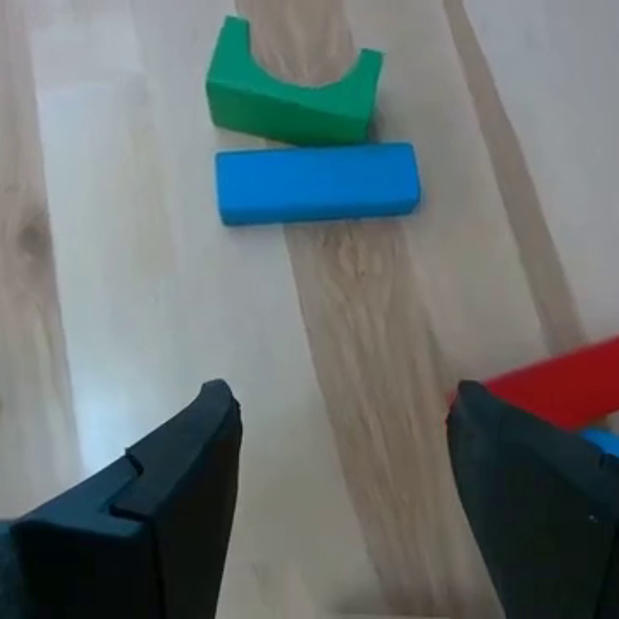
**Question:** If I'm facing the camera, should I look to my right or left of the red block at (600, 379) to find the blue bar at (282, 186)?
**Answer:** right

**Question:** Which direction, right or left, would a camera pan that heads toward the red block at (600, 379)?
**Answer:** right

